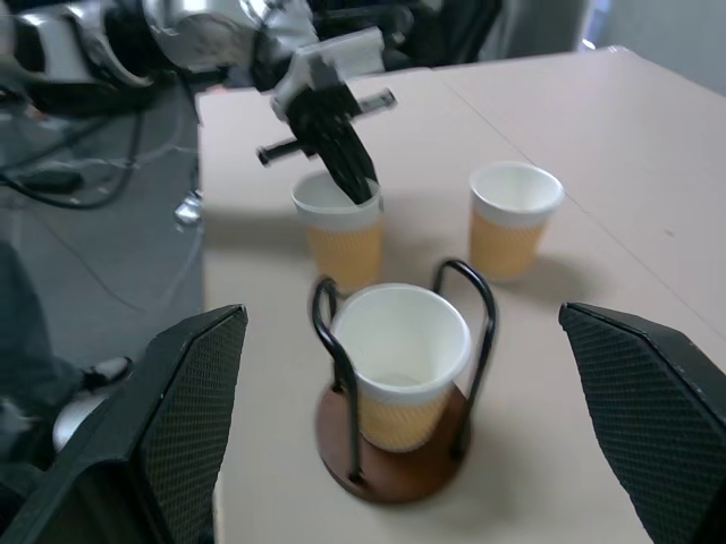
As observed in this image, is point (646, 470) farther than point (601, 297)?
No

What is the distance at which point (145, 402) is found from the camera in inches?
2.47

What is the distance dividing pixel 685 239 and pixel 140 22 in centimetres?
52.3

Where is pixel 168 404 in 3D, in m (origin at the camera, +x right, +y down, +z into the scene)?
(-0.027, 0.019, 0.064)

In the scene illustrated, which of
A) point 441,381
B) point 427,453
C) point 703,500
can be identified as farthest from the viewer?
point 427,453

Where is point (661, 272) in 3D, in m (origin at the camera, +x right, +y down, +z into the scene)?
(0.276, 0.001, 0.400)

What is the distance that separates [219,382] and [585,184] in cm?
51.7

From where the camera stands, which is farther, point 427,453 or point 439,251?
point 439,251

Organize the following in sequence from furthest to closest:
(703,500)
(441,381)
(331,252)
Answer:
(331,252)
(441,381)
(703,500)

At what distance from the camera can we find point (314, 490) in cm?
27.1

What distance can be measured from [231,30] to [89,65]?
12.8 cm

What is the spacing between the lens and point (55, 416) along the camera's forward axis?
16.67 inches

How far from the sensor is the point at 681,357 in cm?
7.1

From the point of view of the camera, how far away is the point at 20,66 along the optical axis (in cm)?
34.3

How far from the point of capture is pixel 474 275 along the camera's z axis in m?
0.235

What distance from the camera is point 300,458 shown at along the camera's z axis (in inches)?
11.23

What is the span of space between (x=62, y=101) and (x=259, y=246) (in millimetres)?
201

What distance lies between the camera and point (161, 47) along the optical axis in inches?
13.63

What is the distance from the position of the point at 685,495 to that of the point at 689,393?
15 millimetres

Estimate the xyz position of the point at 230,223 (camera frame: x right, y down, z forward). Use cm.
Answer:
(-13.1, -5.0, 46.5)

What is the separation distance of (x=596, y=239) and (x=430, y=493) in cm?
30.2

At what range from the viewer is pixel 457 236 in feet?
1.436
